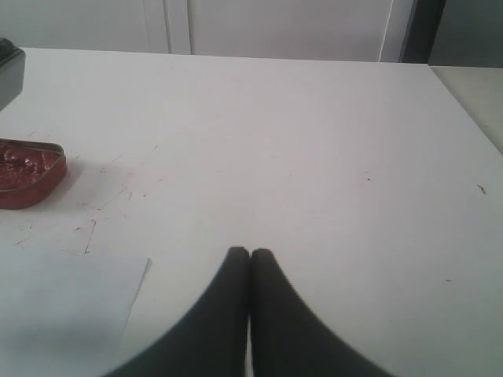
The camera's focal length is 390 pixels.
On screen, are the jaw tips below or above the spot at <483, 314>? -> above
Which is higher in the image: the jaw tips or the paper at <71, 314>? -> the jaw tips
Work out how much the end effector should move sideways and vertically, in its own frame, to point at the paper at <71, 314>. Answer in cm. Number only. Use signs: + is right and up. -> [-13.0, -12.6]
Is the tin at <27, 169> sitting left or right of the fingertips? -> left
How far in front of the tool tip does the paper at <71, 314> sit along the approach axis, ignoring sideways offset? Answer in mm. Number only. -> 133
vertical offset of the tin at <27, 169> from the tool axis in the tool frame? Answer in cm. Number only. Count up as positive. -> -6.3
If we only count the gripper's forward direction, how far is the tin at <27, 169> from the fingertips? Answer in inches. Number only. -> 10.8
